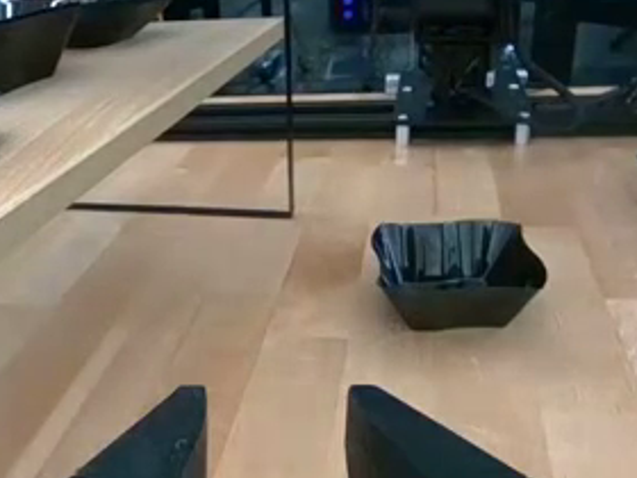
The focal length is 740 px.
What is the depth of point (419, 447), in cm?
8.5
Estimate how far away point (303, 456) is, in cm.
32.4
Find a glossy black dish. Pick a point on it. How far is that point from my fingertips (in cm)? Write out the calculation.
Where the fingertips would meet: at (282, 420), depth: about 11.0 cm
Glossy black dish: at (462, 272), depth: about 41.8 cm
Ahead = object depth - fingertip depth = 41.8 - 11.0 = 30.8 cm
Right of the fingertips: about 13.1 cm
Down from the fingertips: about -3.0 cm
Distance = sqrt(ahead^2 + right^2 + down^2) = sqrt(30.8^2 + 13.1^2 + (-3.0)^2) = 33.6 cm
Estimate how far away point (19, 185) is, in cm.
23.7
